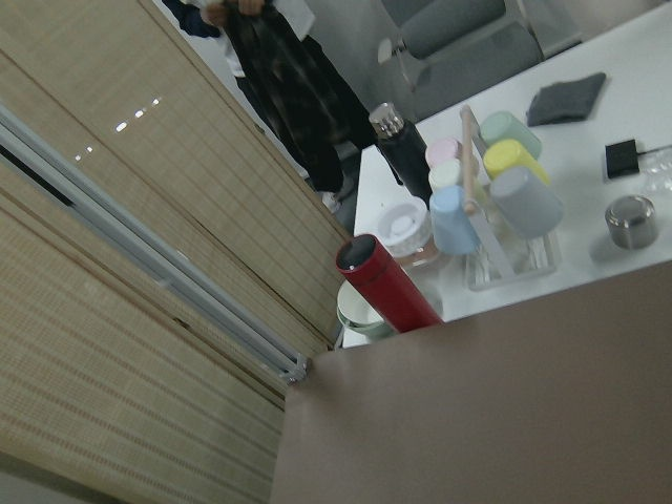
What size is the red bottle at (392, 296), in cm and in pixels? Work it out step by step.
Real size ≈ 16.3 cm
Edge pixels: (347, 241), (418, 327)
Size in the image = √((418 − 347)² + (327 − 241)²) = 112 px
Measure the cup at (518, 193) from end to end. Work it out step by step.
Real size ≈ 11.1 cm
Edge pixels: (502, 173), (549, 231)
Size in the image = √((549 − 502)² + (231 − 173)²) = 75 px
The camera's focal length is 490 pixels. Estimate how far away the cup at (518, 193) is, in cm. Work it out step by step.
Distance from the camera = focal length × real size ÷ size in the image = 490 × 11.1 ÷ 75 = 72.5 cm
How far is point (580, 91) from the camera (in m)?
0.987
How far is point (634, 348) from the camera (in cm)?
49.4
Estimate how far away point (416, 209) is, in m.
0.925
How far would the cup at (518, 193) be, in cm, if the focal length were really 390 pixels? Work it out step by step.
Distance from the camera = focal length × real size ÷ size in the image = 390 × 11.1 ÷ 75 = 57.7 cm
